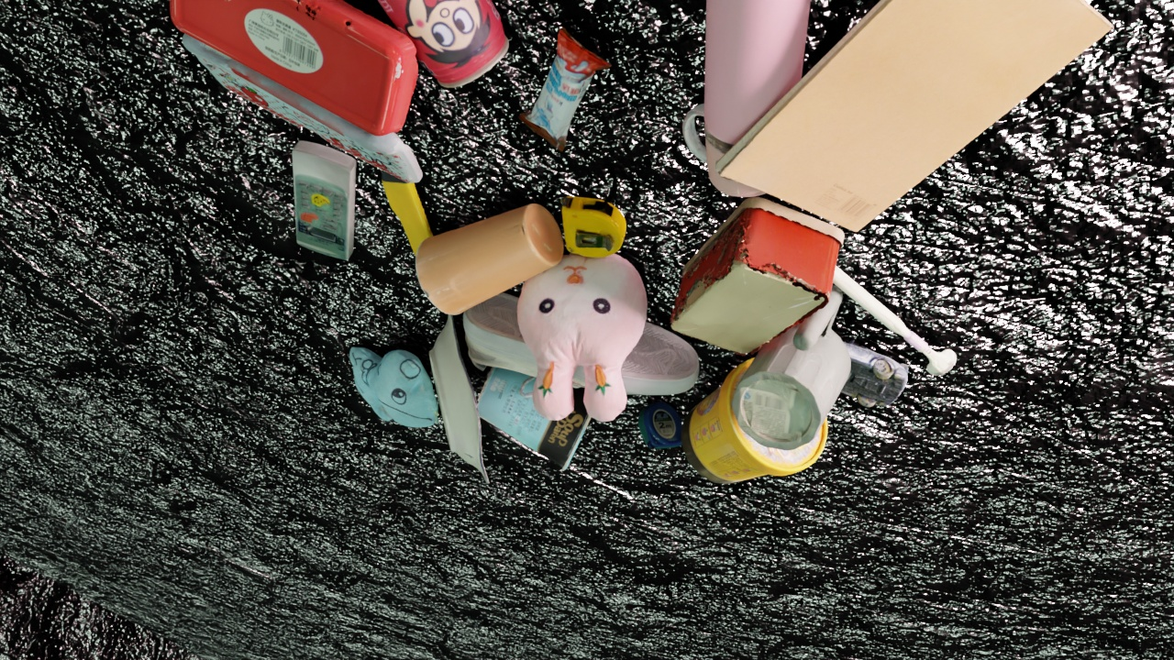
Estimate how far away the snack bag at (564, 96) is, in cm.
64.1
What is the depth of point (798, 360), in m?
0.705
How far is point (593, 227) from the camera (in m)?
0.734
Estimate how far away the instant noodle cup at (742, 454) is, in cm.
86.7
